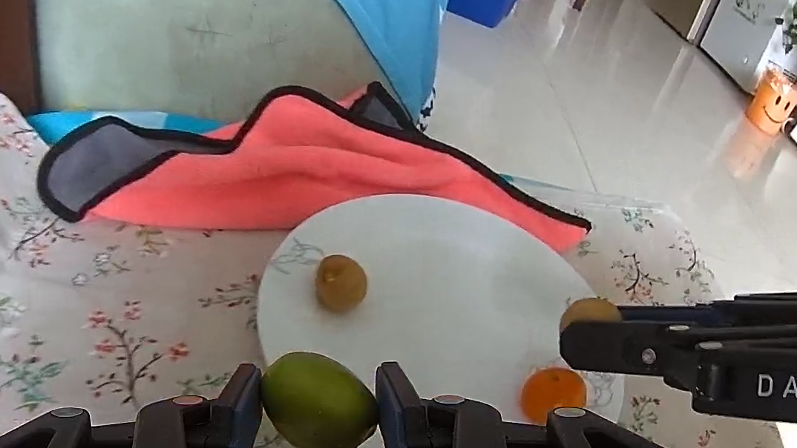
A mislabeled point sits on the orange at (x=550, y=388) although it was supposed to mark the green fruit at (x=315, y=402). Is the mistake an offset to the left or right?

right

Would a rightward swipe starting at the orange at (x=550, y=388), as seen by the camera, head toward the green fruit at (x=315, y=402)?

no

